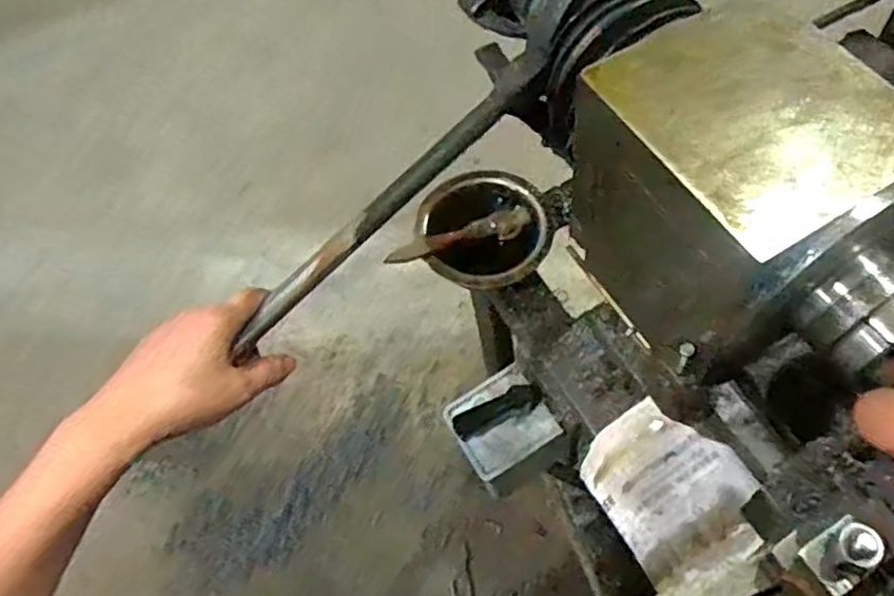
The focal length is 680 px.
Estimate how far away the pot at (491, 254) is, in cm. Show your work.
Edges: (413, 229), (557, 229)
Real span ≈ 14.3 cm
Apparent span = 557 - 413 = 144 px
Distance = focal length * real span / apparent span = 680 * 14.3 / 144 = 67.5 cm
